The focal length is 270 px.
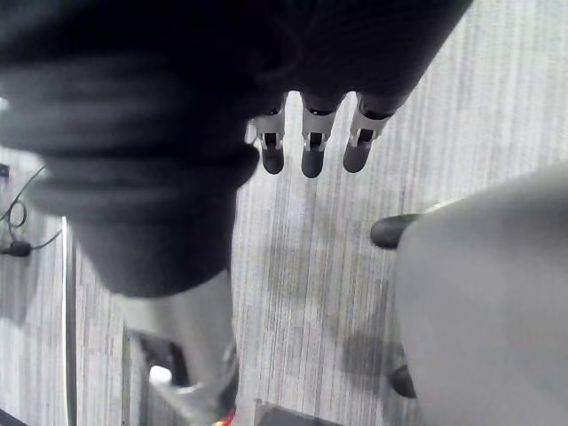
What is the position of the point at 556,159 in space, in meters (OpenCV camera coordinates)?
(0.463, -0.106, 0.437)

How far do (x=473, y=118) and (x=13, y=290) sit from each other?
1490 millimetres

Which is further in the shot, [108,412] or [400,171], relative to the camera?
[108,412]

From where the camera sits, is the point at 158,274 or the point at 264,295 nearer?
the point at 158,274

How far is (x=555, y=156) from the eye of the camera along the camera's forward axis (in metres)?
0.44

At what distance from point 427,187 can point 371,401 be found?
0.43 meters

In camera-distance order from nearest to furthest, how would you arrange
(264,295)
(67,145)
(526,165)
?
1. (67,145)
2. (526,165)
3. (264,295)

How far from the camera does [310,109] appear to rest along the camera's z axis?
0.14 meters

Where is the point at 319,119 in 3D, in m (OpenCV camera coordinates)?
(0.025, -0.060, 0.156)

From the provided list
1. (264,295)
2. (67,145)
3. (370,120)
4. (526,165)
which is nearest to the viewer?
(67,145)

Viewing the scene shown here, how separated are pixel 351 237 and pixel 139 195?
0.54m

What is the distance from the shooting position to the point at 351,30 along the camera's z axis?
2.38 inches

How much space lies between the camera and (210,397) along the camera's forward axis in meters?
0.14

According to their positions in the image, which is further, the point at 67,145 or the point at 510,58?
the point at 510,58

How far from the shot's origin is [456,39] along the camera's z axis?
1.631ft

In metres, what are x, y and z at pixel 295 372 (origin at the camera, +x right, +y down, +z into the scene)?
(0.042, 0.332, 0.599)

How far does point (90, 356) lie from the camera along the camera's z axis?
0.81m

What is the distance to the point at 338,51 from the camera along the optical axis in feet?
0.24

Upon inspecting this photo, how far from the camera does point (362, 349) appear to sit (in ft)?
1.80

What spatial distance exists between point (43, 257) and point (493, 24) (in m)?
1.36

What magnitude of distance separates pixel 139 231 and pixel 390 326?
1.844ft

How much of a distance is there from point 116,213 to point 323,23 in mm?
66

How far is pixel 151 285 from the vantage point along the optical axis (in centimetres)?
9.2
